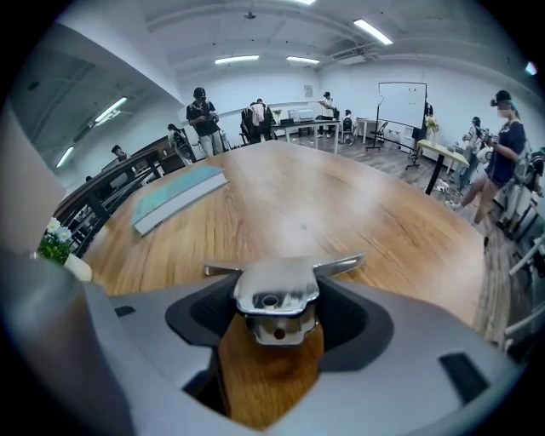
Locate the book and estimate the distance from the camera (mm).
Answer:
[180,197], 241 mm

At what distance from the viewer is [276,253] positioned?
0.457 ft

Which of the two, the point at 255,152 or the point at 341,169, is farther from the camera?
the point at 255,152

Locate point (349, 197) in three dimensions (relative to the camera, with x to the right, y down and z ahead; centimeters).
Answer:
(12.4, -2.9, 19.8)

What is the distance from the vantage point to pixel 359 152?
2.629m

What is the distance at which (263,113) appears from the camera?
6.017 ft

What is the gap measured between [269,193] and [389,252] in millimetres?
206

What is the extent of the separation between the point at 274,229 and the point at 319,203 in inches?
3.30

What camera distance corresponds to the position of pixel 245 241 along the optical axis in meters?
0.158

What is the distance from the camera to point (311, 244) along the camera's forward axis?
14.1cm

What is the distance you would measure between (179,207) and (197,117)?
240.1 centimetres

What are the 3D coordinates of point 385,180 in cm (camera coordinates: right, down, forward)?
(24.0, -7.5, 22.5)

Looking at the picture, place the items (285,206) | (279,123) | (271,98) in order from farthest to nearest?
(271,98) → (279,123) → (285,206)

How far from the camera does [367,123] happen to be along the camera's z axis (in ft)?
10.194

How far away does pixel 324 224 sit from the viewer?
0.162 meters

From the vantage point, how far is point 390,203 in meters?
0.171

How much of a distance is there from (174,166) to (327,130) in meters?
6.093

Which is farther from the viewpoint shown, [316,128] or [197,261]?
[316,128]
